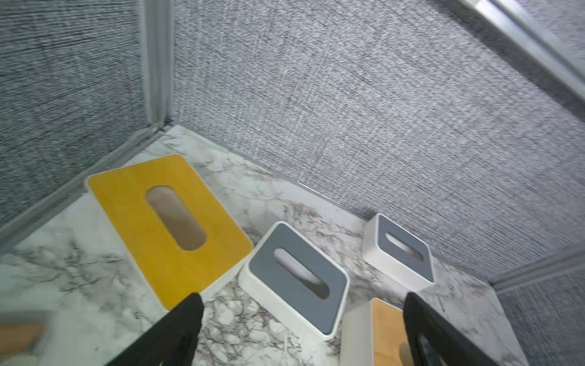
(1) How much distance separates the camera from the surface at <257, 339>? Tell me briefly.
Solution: Relative to the camera, the surface at <257, 339> sits at a depth of 12.5 inches.
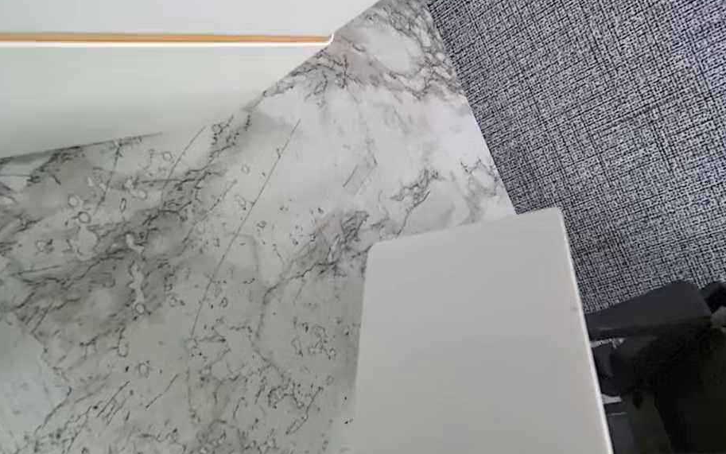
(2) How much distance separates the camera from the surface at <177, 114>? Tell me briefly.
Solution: Relative to the camera, the surface at <177, 114> sits at a depth of 10.4 inches.
